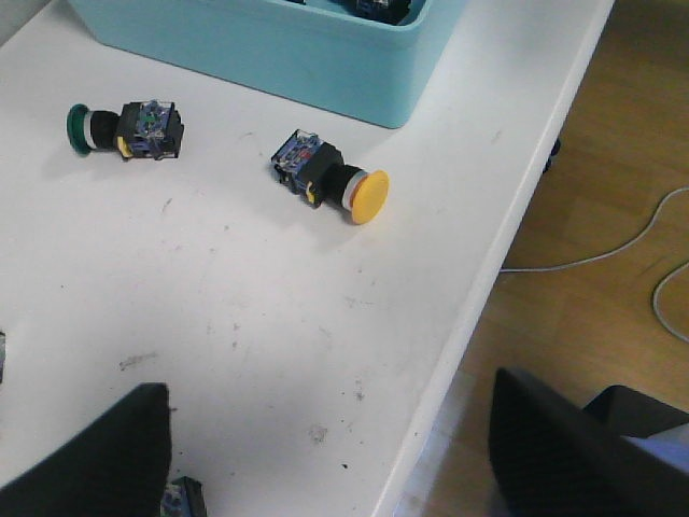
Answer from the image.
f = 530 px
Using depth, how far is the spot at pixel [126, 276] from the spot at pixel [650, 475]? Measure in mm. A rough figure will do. Approximately 353 millimetres.
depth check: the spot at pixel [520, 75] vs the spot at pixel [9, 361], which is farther Looks like the spot at pixel [520, 75].
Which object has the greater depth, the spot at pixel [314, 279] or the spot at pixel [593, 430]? Farther: the spot at pixel [314, 279]
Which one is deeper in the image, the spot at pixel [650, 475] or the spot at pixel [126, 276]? It would be the spot at pixel [126, 276].
